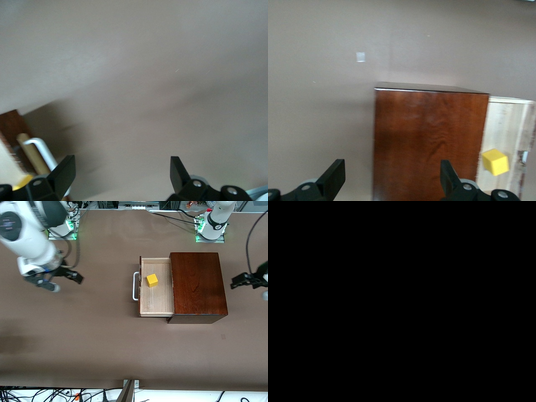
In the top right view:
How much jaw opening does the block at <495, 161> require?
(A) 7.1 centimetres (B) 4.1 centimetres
A
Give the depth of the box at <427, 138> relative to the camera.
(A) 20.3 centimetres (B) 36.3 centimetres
B
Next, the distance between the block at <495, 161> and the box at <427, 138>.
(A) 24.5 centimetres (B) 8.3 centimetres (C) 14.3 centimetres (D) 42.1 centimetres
A
